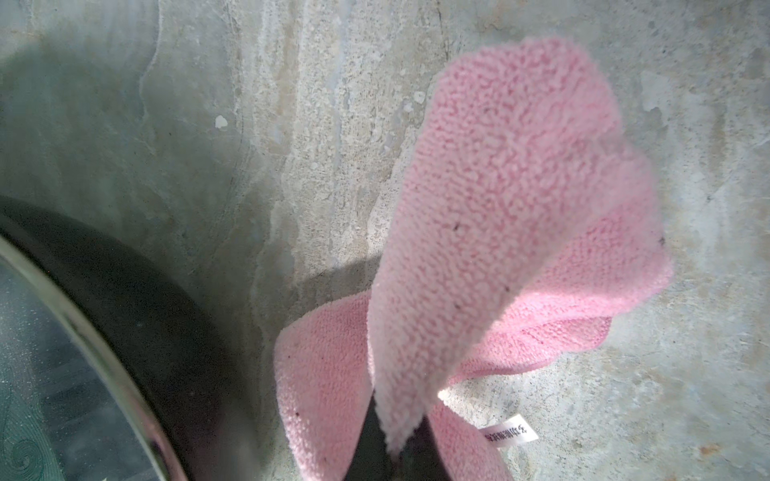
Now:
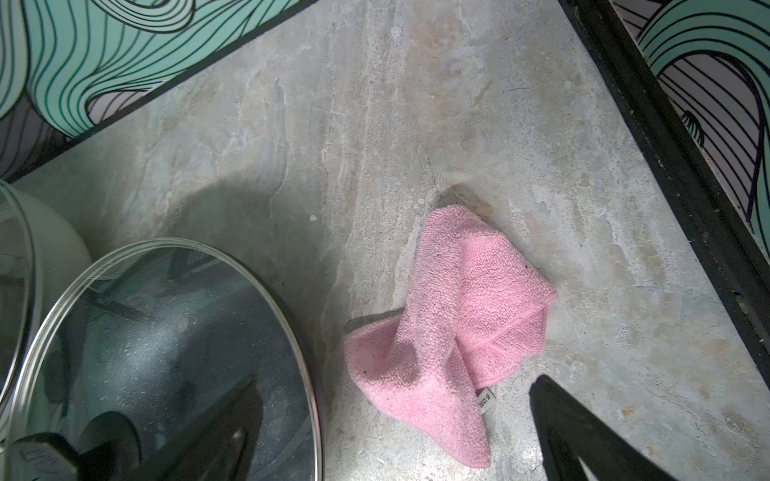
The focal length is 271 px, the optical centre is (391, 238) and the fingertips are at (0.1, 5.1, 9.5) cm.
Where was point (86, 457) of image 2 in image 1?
out of view
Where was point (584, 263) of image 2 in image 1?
[705, 231]
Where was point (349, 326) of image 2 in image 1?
[295, 307]
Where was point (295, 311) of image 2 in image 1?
[208, 282]
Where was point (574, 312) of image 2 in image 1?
[666, 309]
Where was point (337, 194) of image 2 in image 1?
[260, 75]
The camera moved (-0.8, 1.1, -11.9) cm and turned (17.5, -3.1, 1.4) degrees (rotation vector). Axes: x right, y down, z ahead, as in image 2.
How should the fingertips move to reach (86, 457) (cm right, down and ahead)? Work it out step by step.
In image 1: out of view, so can't triangulate
Depth by eye ~ 18.4 cm
Right of the camera ~ -20.8 cm
Down from the camera ~ 13.9 cm
Offset = (right, down, depth) - fingertips = (-20.8, 13.9, 18.4) - (0.1, 5.1, 9.5) = (-20.9, 8.8, 8.9) cm
Between the fingers? no
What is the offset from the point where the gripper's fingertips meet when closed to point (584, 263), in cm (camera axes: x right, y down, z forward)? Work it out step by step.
In image 1: (705, 231)
Lens distortion: small
Corrected for the turn = (705, 231) rotated by (-17.5, 3.1, -1.4) degrees = (755, 309)
Shift in x = 755 - 584 = 171 px
Pixels from centre = 755 - 391 = 364 px
Depth = (focal length * move right - pixels from centre * move ahead) / shift = (271 * (-0.8) - 364 * (-11.9)) / 171 = (-216.8 - (-4331.6)) / 171 = 4114.8 / 171 = 24.1 cm
Right of the camera = (x - centre x) * depth / focal length = (584 - 391) * 24.1 / 271 = 17.2 cm
Down from the camera = (y - centre y) * depth / focal length = (263 - 238) * 24.1 / 271 = 2.2 cm
Offset = (right, down, depth) - fingertips = (17.2, 2.2, 24.1) - (0.1, 5.1, 9.5) = (17.1, -2.9, 14.6) cm
Between the fingers? no
